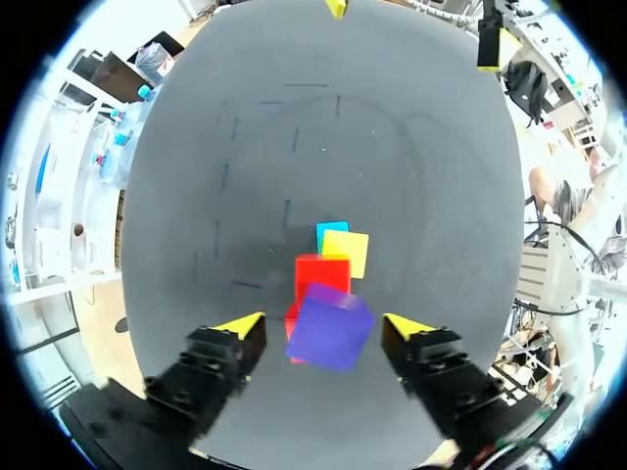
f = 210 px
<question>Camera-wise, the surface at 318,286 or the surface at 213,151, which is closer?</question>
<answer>The surface at 318,286, it seems.</answer>
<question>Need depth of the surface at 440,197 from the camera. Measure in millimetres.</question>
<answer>Its depth is about 225 mm.</answer>
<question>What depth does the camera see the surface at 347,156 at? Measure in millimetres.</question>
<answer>225 mm, roughly.</answer>
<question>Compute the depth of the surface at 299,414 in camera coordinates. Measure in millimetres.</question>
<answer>That's 232 mm.</answer>
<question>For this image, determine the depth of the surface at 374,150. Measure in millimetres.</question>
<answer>224 mm from the camera.</answer>
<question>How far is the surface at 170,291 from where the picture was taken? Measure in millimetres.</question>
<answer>It's roughly 228 mm from the lens.</answer>
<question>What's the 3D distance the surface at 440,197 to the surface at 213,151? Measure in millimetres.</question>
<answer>~297 mm</answer>
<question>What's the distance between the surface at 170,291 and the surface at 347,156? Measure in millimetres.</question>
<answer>About 298 mm.</answer>
